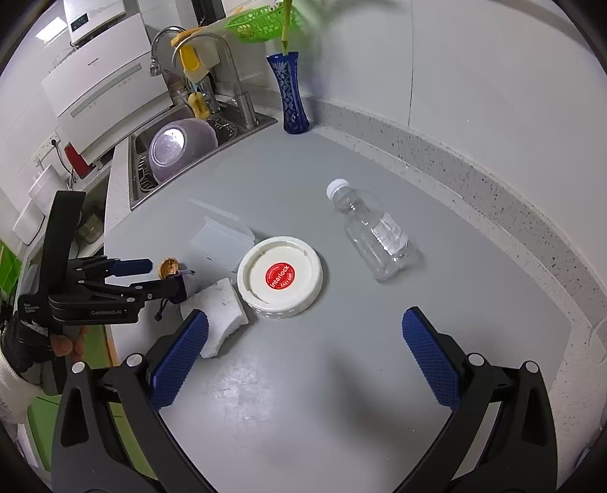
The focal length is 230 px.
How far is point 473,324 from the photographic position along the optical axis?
194 mm

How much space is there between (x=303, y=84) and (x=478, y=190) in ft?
1.348

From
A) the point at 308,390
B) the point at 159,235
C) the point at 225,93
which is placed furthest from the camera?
the point at 225,93

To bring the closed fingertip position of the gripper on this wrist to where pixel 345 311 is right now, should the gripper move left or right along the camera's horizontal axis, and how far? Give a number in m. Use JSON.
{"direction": "right", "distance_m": 0.043}

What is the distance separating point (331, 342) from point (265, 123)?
0.500 metres

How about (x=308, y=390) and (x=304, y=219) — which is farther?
(x=304, y=219)

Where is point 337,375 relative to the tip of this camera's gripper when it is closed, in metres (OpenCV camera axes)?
(0.031, 0.086, 0.066)

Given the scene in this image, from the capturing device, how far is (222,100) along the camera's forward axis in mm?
731

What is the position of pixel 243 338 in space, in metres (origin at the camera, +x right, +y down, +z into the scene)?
(-0.063, 0.098, 0.228)

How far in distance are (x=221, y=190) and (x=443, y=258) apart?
0.355m

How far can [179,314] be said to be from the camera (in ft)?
0.829

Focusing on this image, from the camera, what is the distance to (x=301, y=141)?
43.1 centimetres

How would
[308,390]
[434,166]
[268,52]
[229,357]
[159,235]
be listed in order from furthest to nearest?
[268,52], [159,235], [434,166], [229,357], [308,390]

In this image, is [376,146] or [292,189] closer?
[292,189]

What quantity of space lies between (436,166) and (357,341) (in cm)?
27.7

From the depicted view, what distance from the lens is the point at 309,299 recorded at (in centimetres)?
23.7

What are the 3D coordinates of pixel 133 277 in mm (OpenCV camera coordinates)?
(-270, 50, 297)

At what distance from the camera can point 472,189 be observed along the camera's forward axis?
0.266 metres

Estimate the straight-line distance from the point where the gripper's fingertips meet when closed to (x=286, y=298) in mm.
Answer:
113

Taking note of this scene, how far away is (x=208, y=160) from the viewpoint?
450mm

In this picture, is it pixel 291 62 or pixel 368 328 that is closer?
pixel 368 328

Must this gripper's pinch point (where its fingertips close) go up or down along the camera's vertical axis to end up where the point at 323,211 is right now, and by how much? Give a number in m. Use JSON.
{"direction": "up", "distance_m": 0.084}

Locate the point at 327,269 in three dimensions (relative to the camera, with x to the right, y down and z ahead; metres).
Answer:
(0.027, 0.026, 0.263)

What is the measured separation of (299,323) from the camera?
0.760 ft

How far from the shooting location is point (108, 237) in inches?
14.53

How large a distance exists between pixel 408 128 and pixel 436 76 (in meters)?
0.108

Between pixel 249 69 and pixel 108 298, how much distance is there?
2.299ft
